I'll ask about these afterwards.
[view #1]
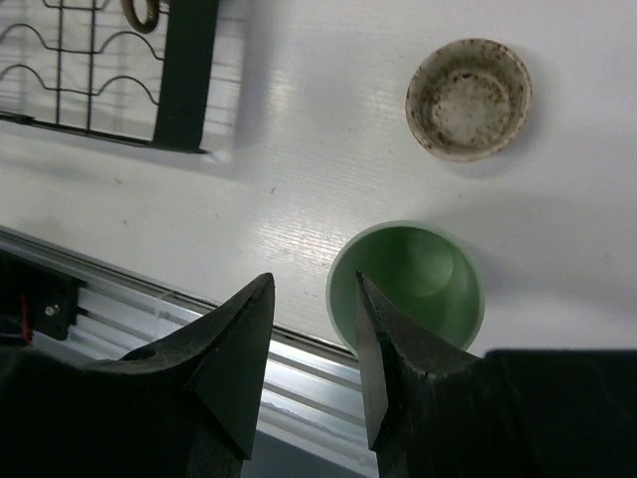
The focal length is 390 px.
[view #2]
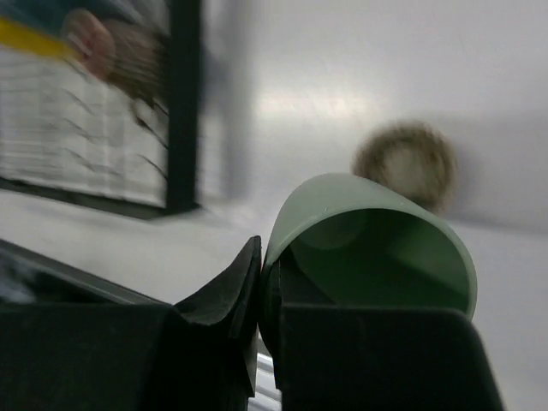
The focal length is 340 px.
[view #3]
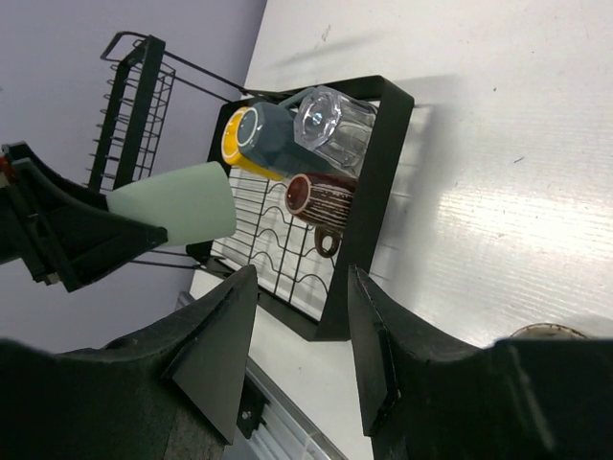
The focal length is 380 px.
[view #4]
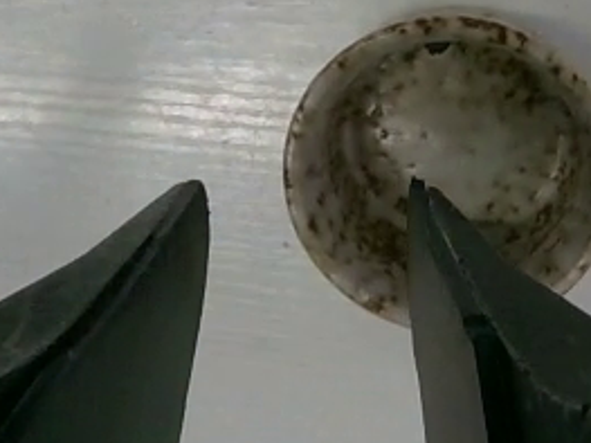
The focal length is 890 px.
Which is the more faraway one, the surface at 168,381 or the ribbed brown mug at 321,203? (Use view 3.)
The ribbed brown mug at 321,203 is further.
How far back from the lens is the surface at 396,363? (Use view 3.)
It's about 6 centimeters away.
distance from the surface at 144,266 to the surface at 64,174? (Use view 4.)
It's about 16 centimeters.
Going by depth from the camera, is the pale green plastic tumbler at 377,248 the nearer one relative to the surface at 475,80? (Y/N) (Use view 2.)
Y
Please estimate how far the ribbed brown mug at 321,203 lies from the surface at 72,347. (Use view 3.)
I'd say 66 centimeters.
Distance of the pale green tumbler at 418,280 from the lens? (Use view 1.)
I'd say 29 centimeters.
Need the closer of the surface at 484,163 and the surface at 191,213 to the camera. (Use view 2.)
The surface at 484,163 is nearer the lens.
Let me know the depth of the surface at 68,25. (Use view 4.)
Looks like 24 centimeters.
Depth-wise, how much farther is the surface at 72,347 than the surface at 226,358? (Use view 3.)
Depth difference is 64 centimeters.
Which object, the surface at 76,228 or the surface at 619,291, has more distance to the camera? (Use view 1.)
That's the surface at 76,228.
